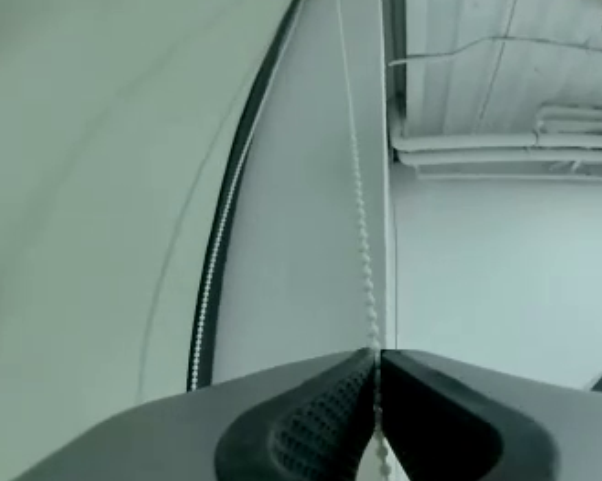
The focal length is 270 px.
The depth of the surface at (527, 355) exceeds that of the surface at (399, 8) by 29.0 centimetres.
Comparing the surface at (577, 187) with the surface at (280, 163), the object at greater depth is the surface at (577, 187).
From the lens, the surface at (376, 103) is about 42.5 centimetres away.
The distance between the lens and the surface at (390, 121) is 163.1 centimetres.
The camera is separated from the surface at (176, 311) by 35.9 centimetres.
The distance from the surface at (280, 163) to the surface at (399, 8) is 132.5 centimetres.
